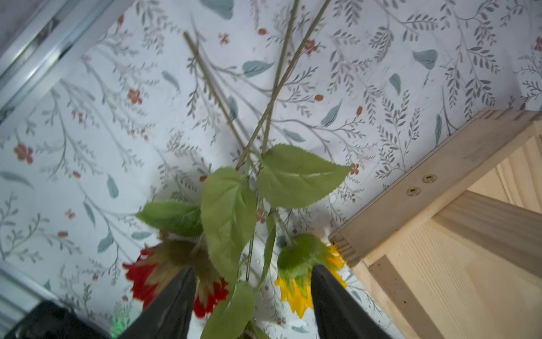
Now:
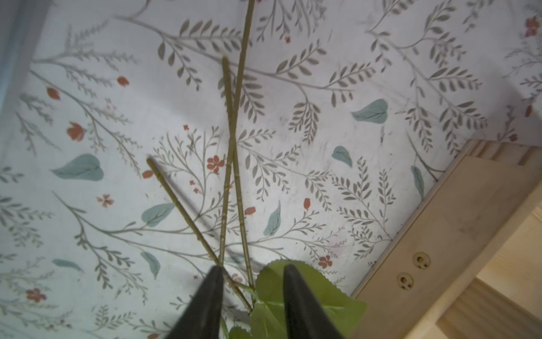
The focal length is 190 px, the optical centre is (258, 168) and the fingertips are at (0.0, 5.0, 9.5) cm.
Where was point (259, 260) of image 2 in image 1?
[308, 144]
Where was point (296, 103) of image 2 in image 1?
[380, 25]
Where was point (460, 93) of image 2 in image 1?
[484, 71]
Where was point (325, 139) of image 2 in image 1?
[389, 63]
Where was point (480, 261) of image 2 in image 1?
[476, 173]
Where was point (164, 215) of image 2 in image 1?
[259, 72]
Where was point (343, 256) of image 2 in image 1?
[368, 170]
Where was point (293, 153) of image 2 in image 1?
[364, 64]
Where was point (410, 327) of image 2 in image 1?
[410, 218]
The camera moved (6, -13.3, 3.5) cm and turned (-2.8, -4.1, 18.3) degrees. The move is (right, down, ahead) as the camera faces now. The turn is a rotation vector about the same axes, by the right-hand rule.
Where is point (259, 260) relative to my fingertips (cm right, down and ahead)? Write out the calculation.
Match in image 1: (308, 144)
Lens distortion: small
Without the rotation = (308, 144) rotated by (2.8, 4.1, -18.3) degrees = (311, 117)
Parallax in y = 117 − 260 = -143 px
Pixels from centre = 117 − 168 = -51 px
Depth = (focal length × move down − pixels from centre × move ahead) ÷ parallax = (190 × (-13.3) − (-51) × 3.5) ÷ (-143) = (-2527 − (-178.5)) ÷ (-143) = -2348.5 ÷ (-143) = 16.4 cm
Right of the camera ≈ 0.1 cm
Down from the camera ≈ 7.5 cm
Offset = (right, down, depth) − fingertips = (0.1, 7.5, 16.4) − (0.0, 5.0, 9.5) = (0.1, 2.5, 6.9) cm
Between the fingers? no
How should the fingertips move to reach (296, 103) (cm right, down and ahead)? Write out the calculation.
Match in image 1: (380, 25)
Lens distortion: small
Without the rotation = (380, 25) rotated by (2.8, 4.1, -18.3) degrees = (348, -33)
Parallax in y = -33 − 103 = -136 px
Pixels from centre = -33 − 168 = -201 px
Depth = (focal length × move down − pixels from centre × move ahead) ÷ parallax = (190 × (-13.3) − (-201) × 3.5) ÷ (-136) = (-2527 − (-703.5)) ÷ (-136) = -1823.5 ÷ (-136) = 13.4 cm
Right of the camera ≈ 2.8 cm
Down from the camera ≈ -4.3 cm
Offset = (right, down, depth) − fingertips = (2.8, -4.3, 13.4) − (0.0, 5.0, 9.5) = (2.8, -9.3, 3.9) cm
Between the fingers? no
